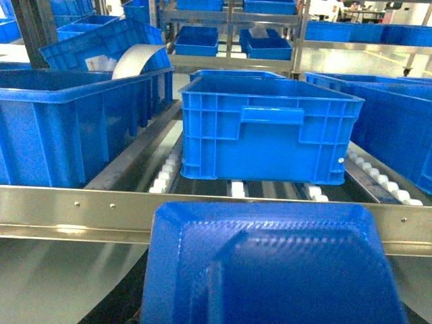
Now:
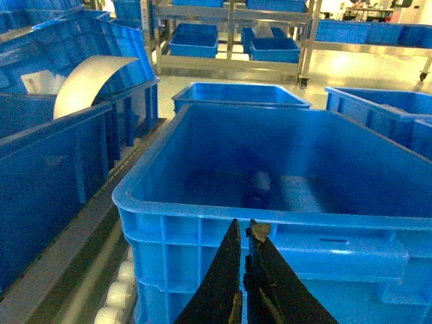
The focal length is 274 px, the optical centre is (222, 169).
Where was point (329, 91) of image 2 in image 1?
[307, 75]
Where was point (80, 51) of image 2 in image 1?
[127, 41]
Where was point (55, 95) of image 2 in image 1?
[110, 71]
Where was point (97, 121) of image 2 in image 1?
[143, 85]
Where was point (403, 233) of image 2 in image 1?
[303, 103]
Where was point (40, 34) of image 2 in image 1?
[101, 29]
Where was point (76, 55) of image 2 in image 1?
[124, 44]
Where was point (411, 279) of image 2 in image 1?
[311, 130]
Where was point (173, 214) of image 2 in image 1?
[205, 94]
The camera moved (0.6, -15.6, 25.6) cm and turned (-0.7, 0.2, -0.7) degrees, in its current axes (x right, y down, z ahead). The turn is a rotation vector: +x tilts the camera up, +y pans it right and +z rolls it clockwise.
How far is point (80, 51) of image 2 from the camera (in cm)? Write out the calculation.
In image 1: (127, 41)
Lens distortion: small
Corrected for the turn = (127, 41) rotated by (0.7, -0.2, 0.7) degrees = (127, 36)
Disparity in x = 127 - 80 = 47 px
Pixels from centre = 127 - 222 = -95 px
Depth = (focal length * move right - pixels from centre * move ahead) / disparity = (274 * 0.6 - (-95) * 25.6) / 47 = (164.4 - (-2432)) / 47 = 2596.4 / 47 = 55.2 cm
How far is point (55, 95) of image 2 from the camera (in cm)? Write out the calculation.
In image 1: (110, 71)
Lens distortion: small
Corrected for the turn = (110, 71) rotated by (0.7, -0.2, 0.7) degrees = (110, 66)
Disparity in x = 110 - 55 = 55 px
Pixels from centre = 110 - 222 = -112 px
Depth = (focal length * move right - pixels from centre * move ahead) / disparity = (274 * 0.6 - (-112) * 25.6) / 55 = (164.4 - (-2867.2)) / 55 = 3031.6 / 55 = 55.1 cm
